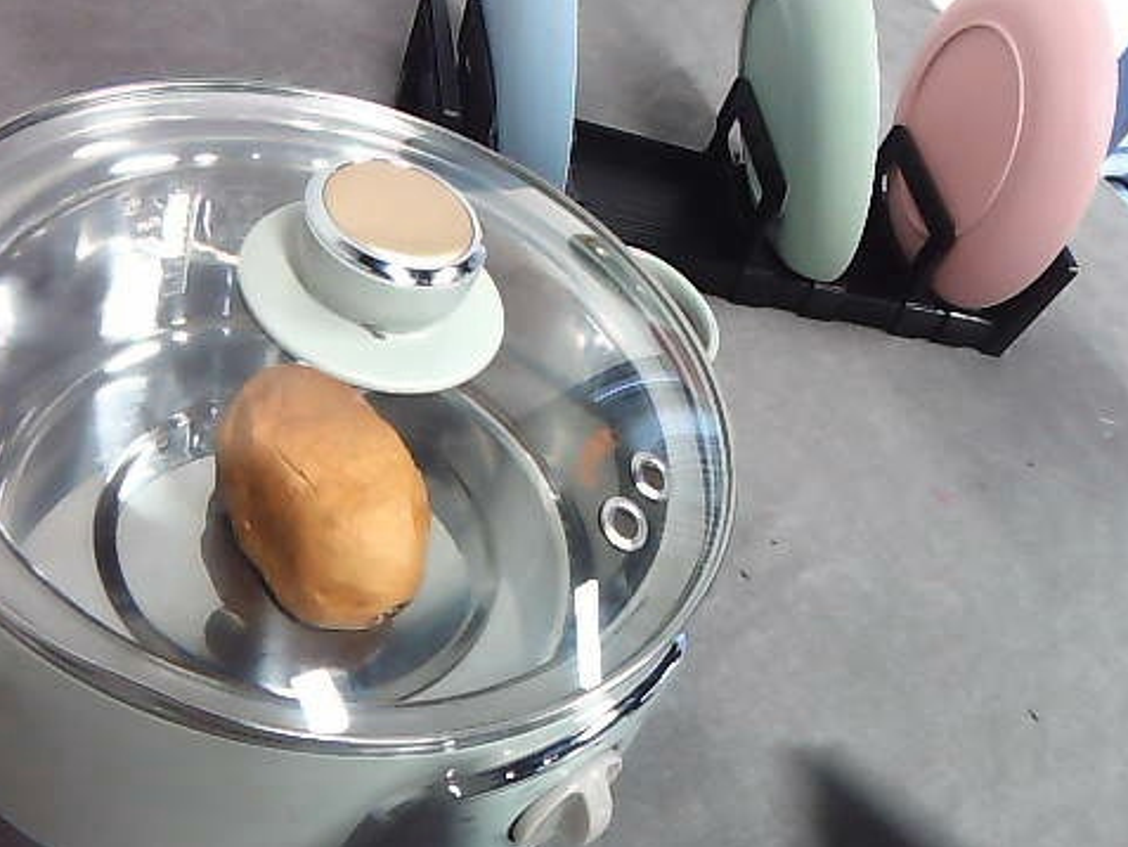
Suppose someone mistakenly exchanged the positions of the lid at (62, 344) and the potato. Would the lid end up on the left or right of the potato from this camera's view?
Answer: Right
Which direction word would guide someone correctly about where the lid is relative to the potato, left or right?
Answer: Left
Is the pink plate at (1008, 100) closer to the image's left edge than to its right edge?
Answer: No
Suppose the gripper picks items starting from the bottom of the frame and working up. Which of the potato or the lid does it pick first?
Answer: The potato
